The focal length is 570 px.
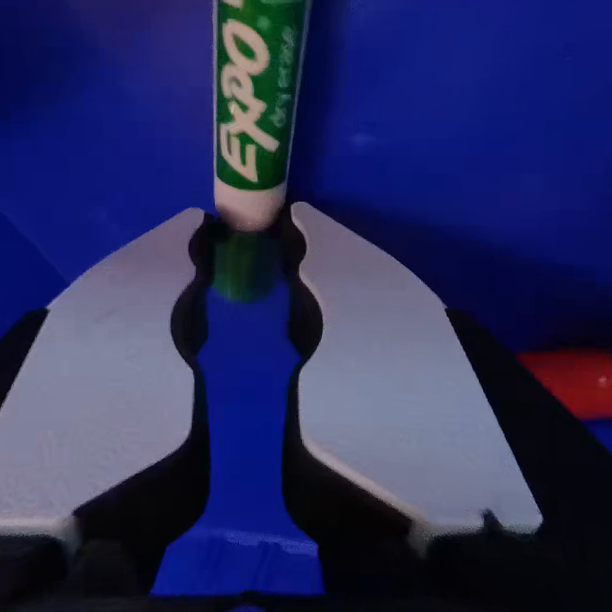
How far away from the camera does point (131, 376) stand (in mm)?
81

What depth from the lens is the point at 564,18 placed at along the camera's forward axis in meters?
0.100

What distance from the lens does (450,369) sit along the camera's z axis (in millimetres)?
88

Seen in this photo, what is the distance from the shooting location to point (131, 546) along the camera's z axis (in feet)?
0.235

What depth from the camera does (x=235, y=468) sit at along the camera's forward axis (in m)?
0.203

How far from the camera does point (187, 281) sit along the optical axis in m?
0.099

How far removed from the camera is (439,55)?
0.362 ft
